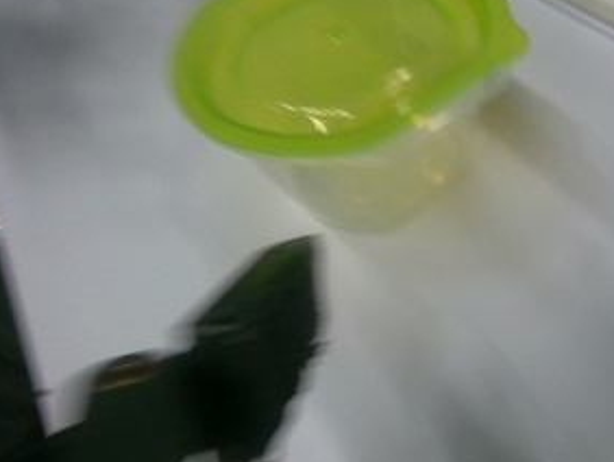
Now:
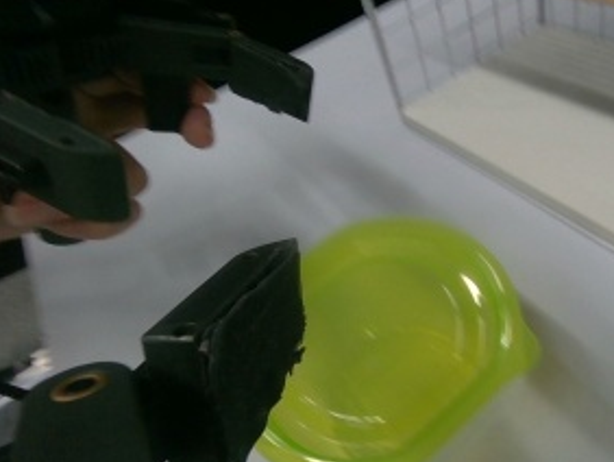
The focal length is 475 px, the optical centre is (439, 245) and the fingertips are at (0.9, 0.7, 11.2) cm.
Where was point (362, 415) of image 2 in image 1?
[322, 108]
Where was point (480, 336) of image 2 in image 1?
[467, 22]
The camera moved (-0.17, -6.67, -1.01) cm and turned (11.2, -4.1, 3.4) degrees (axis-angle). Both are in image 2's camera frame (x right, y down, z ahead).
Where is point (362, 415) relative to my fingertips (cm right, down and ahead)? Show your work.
In image 1: (322, 108)
Lens distortion: small
Without the rotation = (322, 108) rotated by (-11.2, 4.1, -3.4) degrees = (356, 211)
Disparity in y = 211 − 415 = -204 px
Pixels from centre = 211 − 245 = -34 px
Depth = (focal length × move down − pixels from centre × move ahead) ÷ disparity = (475 × (-6.67) − (-34) × (-1.01)) ÷ (-204) = (-3168.25 − 34.34) ÷ (-204) = -3202.59 ÷ (-204) = 15.7 cm
Right of the camera = (x − centre x) × depth ÷ focal length = (362 − 439) × 15.7 ÷ 475 = -2.5 cm
Down from the camera = (y − centre y) × depth ÷ focal length = (415 − 245) × 15.7 ÷ 475 = 5.6 cm
From the fingertips = (right, down, depth) − fingertips = (-2.5, 5.6, 15.7) − (0.9, 0.7, 11.2) = (-3.4, 4.9, 4.5) cm
Is that point where the fingertips would close? no
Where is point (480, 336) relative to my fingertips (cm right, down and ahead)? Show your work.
In image 1: (467, 22)
Lens distortion: small
Without the rotation = (467, 22) rotated by (-11.2, 4.1, -3.4) degrees = (488, 124)
Disparity in y = 124 − 336 = -212 px
Pixels from centre = 124 − 245 = -121 px
Depth = (focal length × move down − pixels from centre × move ahead) ÷ disparity = (475 × (-6.67) − (-121) × (-1.01)) ÷ (-212) = (-3168.25 − 122.21) ÷ (-212) = -3290.46 ÷ (-212) = 15.5 cm
Right of the camera = (x − centre x) × depth ÷ focal length = (480 − 439) × 15.5 ÷ 475 = 1.3 cm
Down from the camera = (y − centre y) × depth ÷ focal length = (336 − 245) × 15.5 ÷ 475 = 3.0 cm
From the fingertips = (right, down, depth) − fingertips = (1.3, 3.0, 15.5) − (0.9, 0.7, 11.2) = (0.4, 2.3, 4.3) cm
Is that point where the fingertips would close? no
